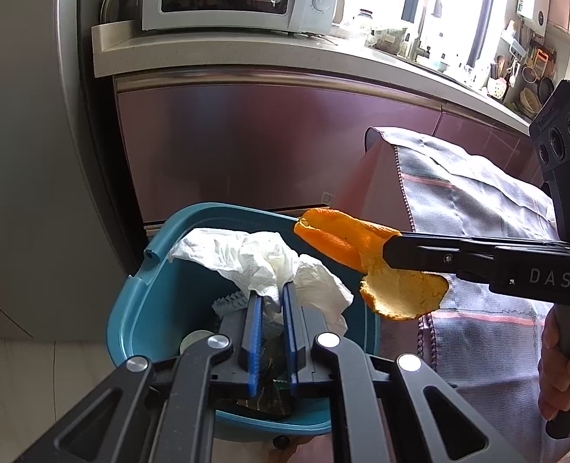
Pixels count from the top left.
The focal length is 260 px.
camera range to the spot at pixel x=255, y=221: 26.2 cm.
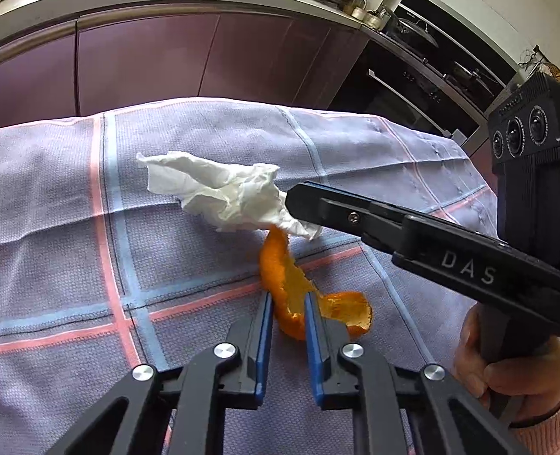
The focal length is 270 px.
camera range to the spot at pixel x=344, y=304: 13.9 cm.
